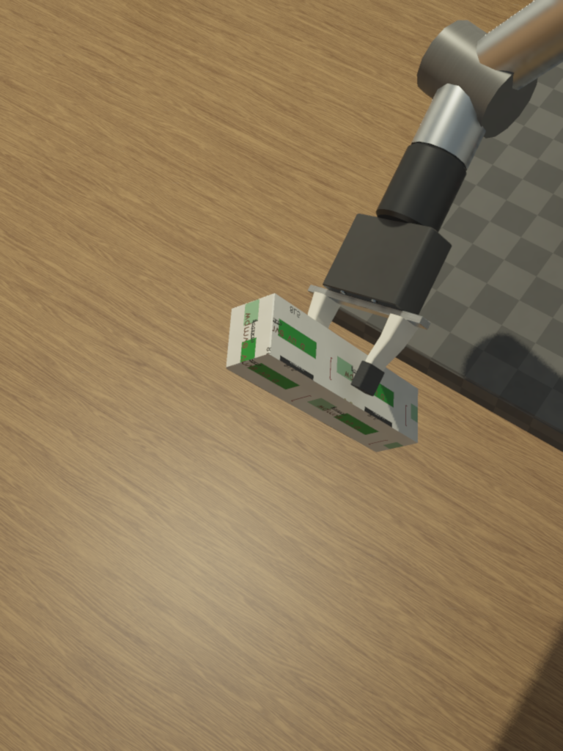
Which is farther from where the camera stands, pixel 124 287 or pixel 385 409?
pixel 124 287

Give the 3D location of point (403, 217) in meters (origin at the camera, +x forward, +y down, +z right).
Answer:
(0.732, -0.118, 0.091)

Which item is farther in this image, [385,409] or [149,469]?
[149,469]

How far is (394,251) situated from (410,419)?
14.0cm

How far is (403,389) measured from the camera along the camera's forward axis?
31.04 inches

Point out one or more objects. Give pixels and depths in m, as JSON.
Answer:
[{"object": "box", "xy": [319, 374], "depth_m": 0.700}]

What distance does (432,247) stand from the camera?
721 millimetres

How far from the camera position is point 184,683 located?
5.018ft

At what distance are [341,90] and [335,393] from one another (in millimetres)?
1671

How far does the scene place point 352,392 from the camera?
72.9 cm

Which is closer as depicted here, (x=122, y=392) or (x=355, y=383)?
(x=355, y=383)

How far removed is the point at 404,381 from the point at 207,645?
2.967ft

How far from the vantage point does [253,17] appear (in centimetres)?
237.5

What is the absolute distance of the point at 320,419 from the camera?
0.756 m

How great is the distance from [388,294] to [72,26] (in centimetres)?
190.4

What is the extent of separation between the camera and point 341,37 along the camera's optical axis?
92.09 inches

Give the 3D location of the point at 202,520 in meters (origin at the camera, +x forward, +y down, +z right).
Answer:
(1.675, 0.247, -0.134)

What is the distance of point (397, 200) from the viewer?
0.735 m
